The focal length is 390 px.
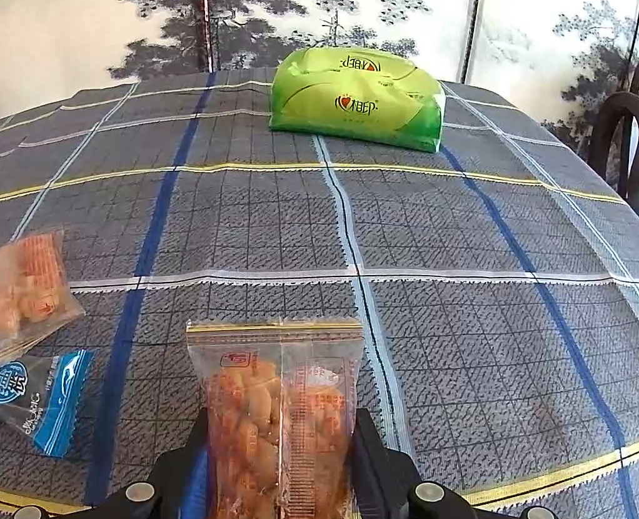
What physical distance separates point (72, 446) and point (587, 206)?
0.39 meters

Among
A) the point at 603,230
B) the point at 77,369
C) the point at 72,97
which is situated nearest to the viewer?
the point at 77,369

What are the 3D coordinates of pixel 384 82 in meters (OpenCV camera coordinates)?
(0.053, -0.142, 0.280)

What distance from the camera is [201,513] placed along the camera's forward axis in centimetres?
7.2

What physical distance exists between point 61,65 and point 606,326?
81.2 cm

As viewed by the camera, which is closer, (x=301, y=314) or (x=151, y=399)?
(x=151, y=399)

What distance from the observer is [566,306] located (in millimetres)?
180

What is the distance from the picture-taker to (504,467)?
113 mm

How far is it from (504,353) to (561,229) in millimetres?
140

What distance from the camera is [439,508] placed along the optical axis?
64mm

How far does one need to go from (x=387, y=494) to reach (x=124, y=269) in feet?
0.52

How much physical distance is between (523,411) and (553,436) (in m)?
0.02

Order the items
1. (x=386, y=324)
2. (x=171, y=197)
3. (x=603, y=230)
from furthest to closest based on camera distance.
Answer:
(x=603, y=230)
(x=171, y=197)
(x=386, y=324)

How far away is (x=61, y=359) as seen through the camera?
0.365 ft

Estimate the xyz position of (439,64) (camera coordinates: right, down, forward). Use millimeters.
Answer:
(244, -395, 675)

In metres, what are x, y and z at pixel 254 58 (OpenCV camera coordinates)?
(-0.101, -0.351, 0.593)

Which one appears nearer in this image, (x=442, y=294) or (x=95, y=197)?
(x=442, y=294)

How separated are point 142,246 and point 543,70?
907 millimetres

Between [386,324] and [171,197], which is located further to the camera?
[171,197]

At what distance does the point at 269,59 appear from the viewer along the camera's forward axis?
1.970ft

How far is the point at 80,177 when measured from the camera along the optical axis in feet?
0.81

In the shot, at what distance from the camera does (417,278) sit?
183 mm

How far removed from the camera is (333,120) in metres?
0.28
